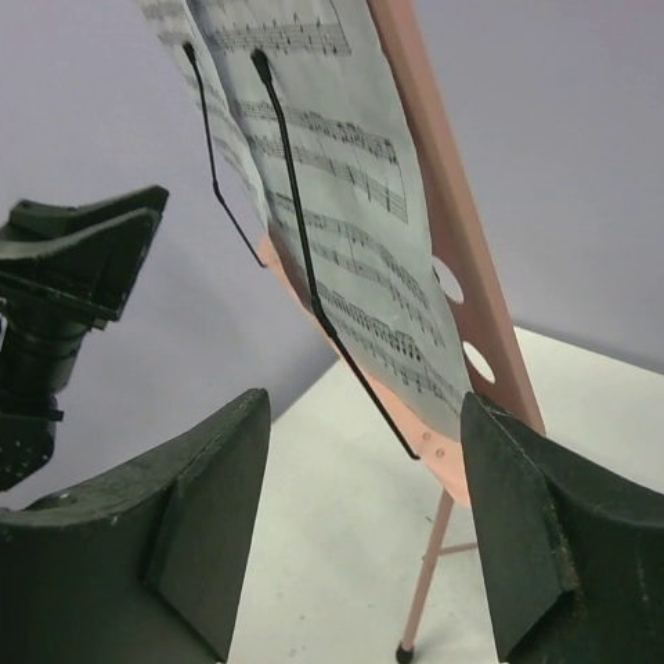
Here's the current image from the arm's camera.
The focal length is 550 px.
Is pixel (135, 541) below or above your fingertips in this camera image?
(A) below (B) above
(A) below
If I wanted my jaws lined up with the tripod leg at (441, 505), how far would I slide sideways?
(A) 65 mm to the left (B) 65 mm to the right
(B) 65 mm to the right
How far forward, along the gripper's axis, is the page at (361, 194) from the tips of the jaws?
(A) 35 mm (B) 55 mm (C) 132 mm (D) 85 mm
(D) 85 mm
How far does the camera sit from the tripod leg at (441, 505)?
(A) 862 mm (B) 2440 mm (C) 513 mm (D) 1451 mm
(C) 513 mm
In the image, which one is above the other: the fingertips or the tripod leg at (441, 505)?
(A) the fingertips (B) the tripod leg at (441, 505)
(A) the fingertips
